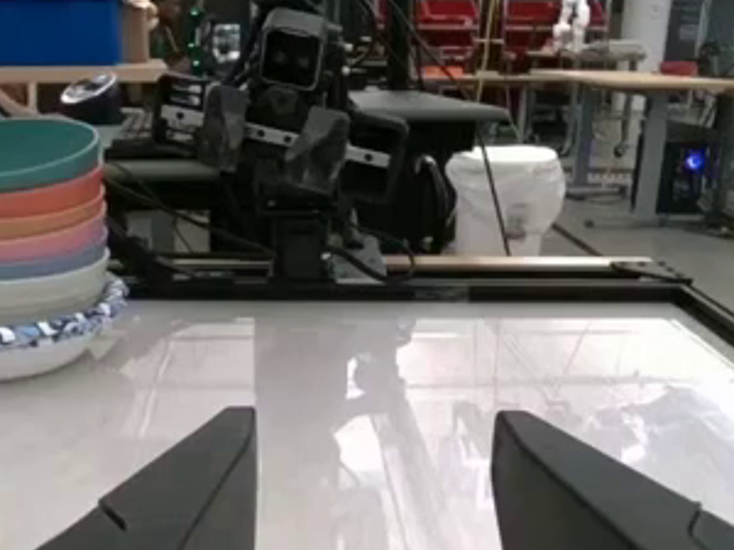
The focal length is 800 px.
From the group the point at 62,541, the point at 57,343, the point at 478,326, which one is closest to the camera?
the point at 62,541

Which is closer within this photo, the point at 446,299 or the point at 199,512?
the point at 199,512

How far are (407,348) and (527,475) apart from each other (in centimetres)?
63.5

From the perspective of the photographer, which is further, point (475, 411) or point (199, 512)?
point (475, 411)

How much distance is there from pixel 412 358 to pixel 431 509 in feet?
0.767

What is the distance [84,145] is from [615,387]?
0.470 m

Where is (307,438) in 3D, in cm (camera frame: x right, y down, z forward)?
(-4.4, 11.7, 55.8)

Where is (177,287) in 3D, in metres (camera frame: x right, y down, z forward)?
(-0.207, 0.014, 0.842)

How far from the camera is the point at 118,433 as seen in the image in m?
0.549

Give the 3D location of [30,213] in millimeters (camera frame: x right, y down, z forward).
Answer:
(-241, -44, 544)

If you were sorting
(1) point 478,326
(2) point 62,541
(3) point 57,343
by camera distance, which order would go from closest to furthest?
1. (2) point 62,541
2. (3) point 57,343
3. (1) point 478,326

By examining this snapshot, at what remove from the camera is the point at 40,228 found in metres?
0.552

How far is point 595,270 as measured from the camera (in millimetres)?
947

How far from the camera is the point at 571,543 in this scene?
0.269 feet

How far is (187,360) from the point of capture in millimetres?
677

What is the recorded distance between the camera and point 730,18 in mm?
5701

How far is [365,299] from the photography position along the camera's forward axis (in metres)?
0.859

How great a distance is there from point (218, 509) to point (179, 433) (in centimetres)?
50.2

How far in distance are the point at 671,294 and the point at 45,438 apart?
26.48 inches

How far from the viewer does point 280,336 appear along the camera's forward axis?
74.5cm

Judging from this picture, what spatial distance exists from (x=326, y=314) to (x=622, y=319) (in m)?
0.303

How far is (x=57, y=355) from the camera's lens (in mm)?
581

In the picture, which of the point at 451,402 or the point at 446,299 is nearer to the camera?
the point at 451,402
